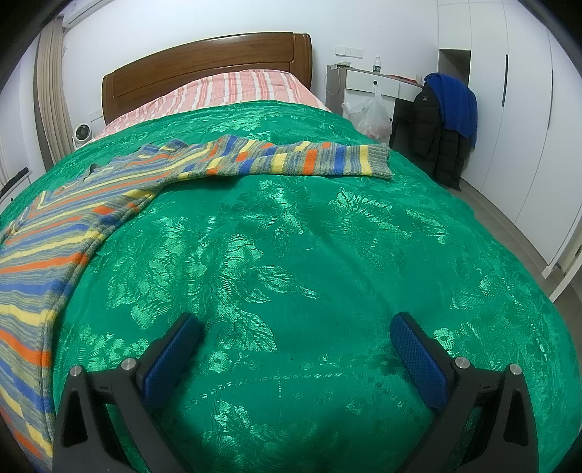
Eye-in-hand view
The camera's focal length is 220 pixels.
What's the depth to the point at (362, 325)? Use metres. about 0.109 metres
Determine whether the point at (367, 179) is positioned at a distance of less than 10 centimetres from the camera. no
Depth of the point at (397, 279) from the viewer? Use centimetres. about 12.9 centimetres
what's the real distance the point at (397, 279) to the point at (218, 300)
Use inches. about 4.3 inches
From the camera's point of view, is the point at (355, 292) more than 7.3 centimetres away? yes
